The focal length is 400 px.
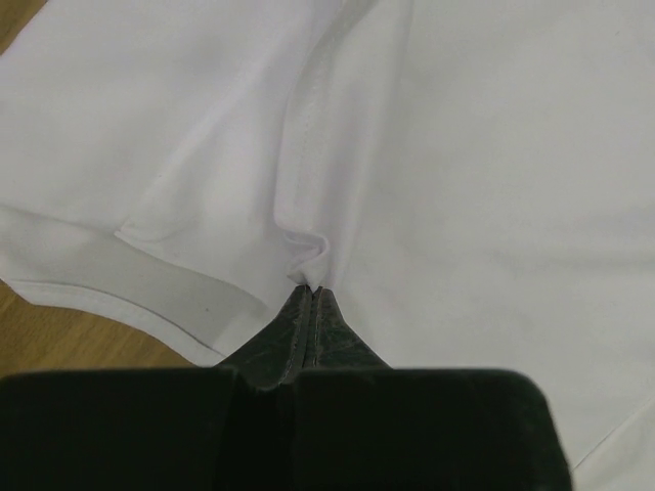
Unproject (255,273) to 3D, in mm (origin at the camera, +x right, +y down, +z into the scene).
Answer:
(-35, 10, 186)

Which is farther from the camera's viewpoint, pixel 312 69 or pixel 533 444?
pixel 312 69

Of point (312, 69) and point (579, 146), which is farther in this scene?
point (579, 146)

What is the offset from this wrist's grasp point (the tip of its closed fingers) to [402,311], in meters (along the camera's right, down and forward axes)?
(0.042, 0.014, 0.049)

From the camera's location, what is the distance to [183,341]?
19.4cm

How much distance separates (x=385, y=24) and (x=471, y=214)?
8.9cm

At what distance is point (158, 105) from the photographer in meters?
0.161

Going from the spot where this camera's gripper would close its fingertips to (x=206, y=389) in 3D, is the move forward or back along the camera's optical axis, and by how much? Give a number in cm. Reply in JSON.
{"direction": "back", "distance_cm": 11.6}

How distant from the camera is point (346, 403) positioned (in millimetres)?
33

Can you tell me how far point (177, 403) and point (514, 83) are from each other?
0.184 meters

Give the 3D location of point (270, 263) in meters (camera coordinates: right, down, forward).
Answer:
(-0.028, 0.006, 0.186)

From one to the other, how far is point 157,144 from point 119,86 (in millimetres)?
26

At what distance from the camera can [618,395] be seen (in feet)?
0.740

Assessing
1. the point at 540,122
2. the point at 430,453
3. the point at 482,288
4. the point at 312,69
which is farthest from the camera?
the point at 482,288

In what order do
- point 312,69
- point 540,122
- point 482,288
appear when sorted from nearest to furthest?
point 312,69, point 540,122, point 482,288

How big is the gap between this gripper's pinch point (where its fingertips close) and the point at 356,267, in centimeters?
4.5

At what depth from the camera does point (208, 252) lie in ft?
0.595

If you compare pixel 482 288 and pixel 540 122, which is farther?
pixel 482 288

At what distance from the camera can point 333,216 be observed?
16.9cm

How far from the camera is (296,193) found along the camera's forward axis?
6.57 inches

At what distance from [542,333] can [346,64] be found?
0.543 feet

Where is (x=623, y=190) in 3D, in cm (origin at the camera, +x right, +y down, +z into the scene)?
(13.9, -2.9, 18.7)

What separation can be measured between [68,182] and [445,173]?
6.41 inches

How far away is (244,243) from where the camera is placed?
18.2cm

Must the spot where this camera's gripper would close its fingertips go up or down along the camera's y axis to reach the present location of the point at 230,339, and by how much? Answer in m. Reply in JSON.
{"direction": "down", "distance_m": 0.027}

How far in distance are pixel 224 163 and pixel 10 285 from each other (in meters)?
0.114

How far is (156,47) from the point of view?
15.4 centimetres
